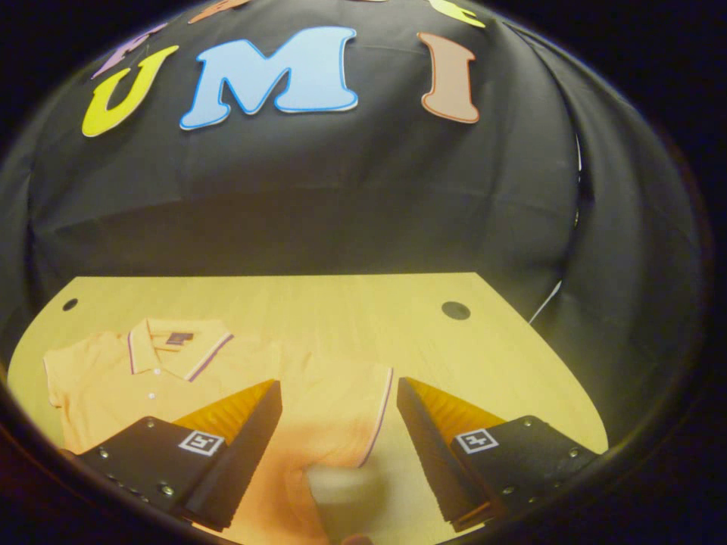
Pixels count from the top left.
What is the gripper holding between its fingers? Nothing
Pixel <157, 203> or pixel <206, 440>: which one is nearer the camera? Pixel <206, 440>.
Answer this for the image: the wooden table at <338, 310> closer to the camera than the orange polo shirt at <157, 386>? No.
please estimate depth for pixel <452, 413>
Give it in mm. ~97 mm.
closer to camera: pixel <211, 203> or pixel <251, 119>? Pixel <251, 119>.
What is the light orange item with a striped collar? A polo shirt
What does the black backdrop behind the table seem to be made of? Fabric
